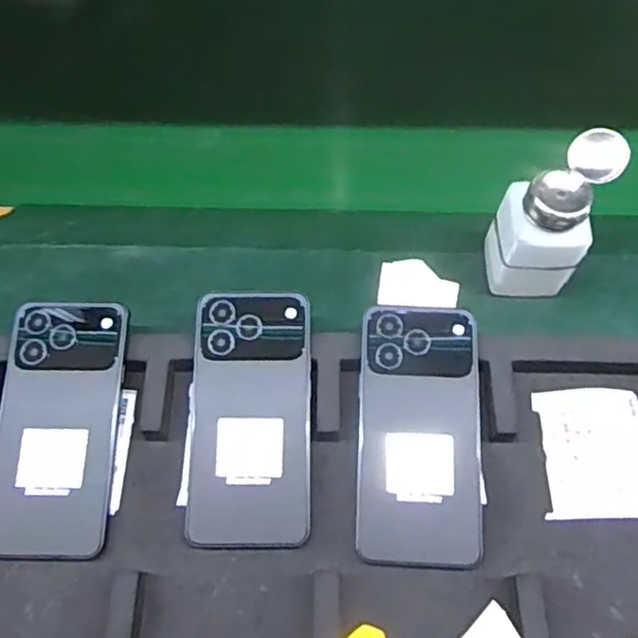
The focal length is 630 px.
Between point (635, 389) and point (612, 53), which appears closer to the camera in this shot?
point (635, 389)

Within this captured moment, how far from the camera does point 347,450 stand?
0.396 m

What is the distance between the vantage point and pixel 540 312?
0.477 metres

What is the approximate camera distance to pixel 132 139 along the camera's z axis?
0.585m

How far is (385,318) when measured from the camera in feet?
1.365

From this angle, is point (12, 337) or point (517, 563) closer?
point (517, 563)

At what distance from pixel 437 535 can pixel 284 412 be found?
0.120 metres

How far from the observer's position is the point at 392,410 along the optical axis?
402mm

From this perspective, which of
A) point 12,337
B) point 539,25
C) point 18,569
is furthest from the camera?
point 539,25

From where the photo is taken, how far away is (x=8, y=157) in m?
0.560

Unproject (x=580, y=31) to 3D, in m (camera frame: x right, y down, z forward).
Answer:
(0.331, -0.365, 0.794)

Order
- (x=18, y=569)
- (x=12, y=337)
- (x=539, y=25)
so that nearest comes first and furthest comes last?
1. (x=18, y=569)
2. (x=12, y=337)
3. (x=539, y=25)

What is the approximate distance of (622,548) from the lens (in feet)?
1.267

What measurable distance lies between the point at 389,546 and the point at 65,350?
0.791 ft

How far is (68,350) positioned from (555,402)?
0.327 meters

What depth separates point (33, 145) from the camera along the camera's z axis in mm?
562

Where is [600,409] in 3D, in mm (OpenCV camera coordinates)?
(189, 61, 422)

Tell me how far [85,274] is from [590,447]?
0.380 m

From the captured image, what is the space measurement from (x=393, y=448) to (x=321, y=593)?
95 millimetres

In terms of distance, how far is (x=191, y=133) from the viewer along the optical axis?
1.937 feet

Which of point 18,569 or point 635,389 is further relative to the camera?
point 635,389

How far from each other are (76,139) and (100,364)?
10.25 inches

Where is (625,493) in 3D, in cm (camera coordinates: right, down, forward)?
(19.4, 11.0, 39.6)
